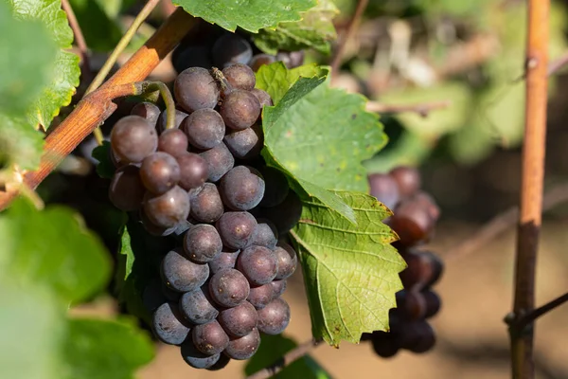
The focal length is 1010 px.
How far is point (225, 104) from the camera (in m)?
0.322
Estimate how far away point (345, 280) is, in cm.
35.4
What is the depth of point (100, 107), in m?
0.324
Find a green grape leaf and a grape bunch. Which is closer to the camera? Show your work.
Green grape leaf: pixel (347, 267), depth ≈ 35.6 cm
Grape bunch: pixel (208, 214), depth ≈ 32.1 cm
Compare the depths: 32.1 < 35.6
Closer to the camera: grape bunch
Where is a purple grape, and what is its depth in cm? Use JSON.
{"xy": [183, 272], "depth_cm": 32.5}
